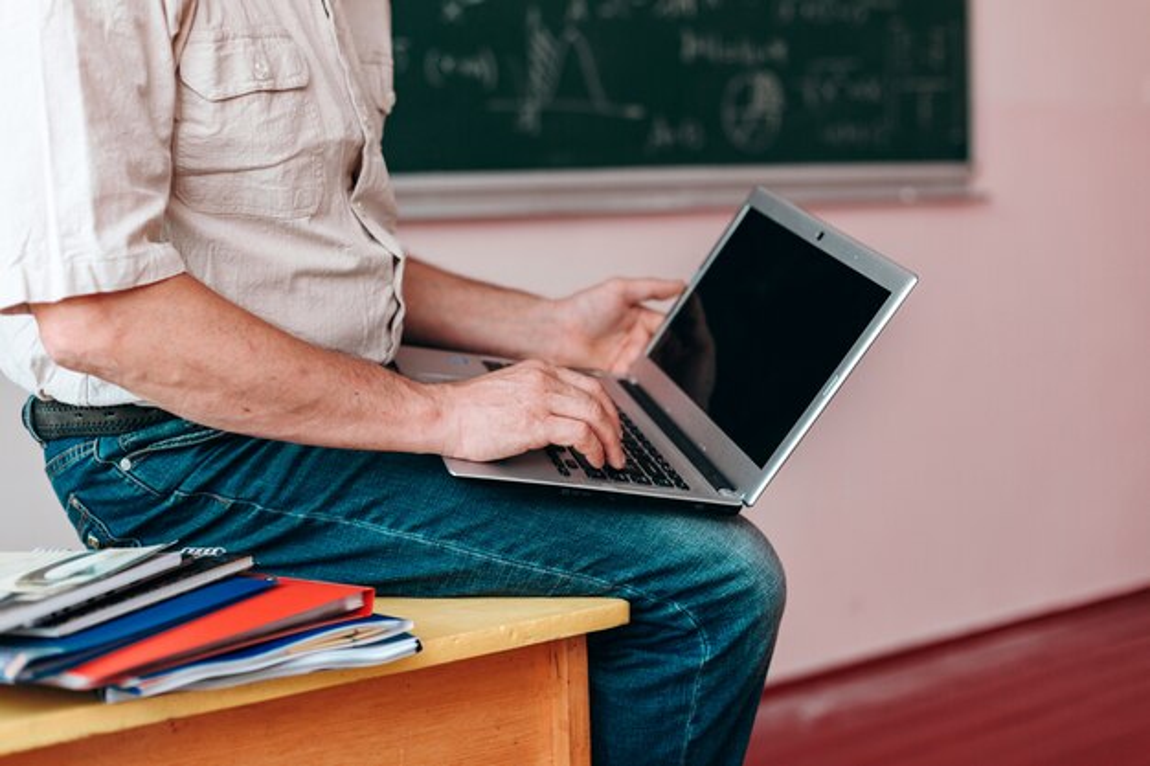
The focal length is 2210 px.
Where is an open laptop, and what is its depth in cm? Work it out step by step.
Position in the image: (722, 362)
Endpoints: (465, 476), (899, 267)
Apparent size = √((899 - 465)² + (476 - 267)²) = 482 px
True size ≈ 37.9 cm
Distance = focal length · true size / apparent size = 2210 · 37.9 / 482 = 173.8 cm
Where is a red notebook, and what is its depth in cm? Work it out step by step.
Position in the image: (228, 629)
Endpoints: (45, 680), (368, 588)
Apparent size = √((368 - 45)² + (680 - 588)²) = 336 px
True size ≈ 21.2 cm
Distance = focal length · true size / apparent size = 2210 · 21.2 / 336 = 139.4 cm
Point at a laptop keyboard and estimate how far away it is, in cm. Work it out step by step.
Position in the image: (632, 449)
Endpoints: (484, 364), (689, 487)
Apparent size = √((689 - 484)² + (487 - 364)²) = 239 px
True size ≈ 18.0 cm
Distance = focal length · true size / apparent size = 2210 · 18.0 / 239 = 166.4 cm
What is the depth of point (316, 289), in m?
1.620
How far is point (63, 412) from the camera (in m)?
1.602
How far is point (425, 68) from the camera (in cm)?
257.4
